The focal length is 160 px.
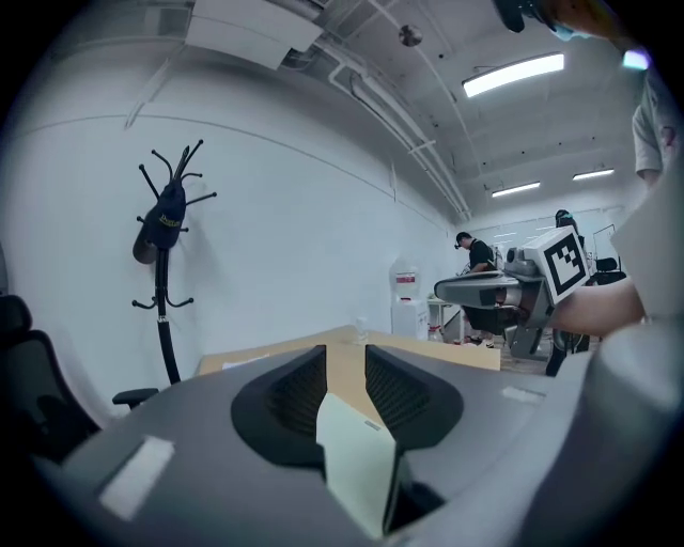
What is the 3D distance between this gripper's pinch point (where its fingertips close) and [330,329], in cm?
109.4

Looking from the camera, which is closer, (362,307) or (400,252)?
(362,307)

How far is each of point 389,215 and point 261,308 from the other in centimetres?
163.8

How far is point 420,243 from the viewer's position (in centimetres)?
235.5

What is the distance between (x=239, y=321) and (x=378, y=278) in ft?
4.008

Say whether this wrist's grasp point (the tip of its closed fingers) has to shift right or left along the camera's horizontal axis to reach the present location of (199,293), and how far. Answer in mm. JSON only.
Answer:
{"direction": "left", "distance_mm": 715}

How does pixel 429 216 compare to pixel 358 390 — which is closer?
pixel 358 390

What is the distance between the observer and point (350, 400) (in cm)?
39.8

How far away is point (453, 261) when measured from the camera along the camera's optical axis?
393.7 centimetres

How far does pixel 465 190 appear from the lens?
3754mm

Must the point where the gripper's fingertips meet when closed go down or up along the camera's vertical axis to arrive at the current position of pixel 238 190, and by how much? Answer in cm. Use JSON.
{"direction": "up", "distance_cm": 51.5}

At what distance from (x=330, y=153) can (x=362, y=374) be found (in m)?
1.645

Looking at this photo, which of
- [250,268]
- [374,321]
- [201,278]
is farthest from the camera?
[374,321]

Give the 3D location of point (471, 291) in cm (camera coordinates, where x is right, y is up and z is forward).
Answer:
(15.0, -2.4, 16.1)

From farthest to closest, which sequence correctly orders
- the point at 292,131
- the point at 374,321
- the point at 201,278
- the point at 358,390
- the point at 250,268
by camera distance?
the point at 374,321, the point at 292,131, the point at 250,268, the point at 201,278, the point at 358,390

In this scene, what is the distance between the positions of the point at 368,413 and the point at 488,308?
0.394 meters

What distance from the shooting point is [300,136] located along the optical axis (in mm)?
1074

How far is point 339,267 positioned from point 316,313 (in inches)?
15.23

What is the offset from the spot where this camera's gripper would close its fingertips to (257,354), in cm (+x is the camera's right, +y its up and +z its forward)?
(-44.3, -36.5, 58.5)

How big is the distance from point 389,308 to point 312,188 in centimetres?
134.9

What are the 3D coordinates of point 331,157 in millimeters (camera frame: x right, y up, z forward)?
(-113, 1022, 1281)

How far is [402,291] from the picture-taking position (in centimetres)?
160.4

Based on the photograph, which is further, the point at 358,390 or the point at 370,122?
the point at 370,122

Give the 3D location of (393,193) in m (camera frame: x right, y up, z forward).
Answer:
(0.641, 0.996, 1.929)

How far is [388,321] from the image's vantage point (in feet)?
5.312

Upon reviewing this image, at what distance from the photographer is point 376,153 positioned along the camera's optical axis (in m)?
1.799

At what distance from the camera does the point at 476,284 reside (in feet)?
0.519
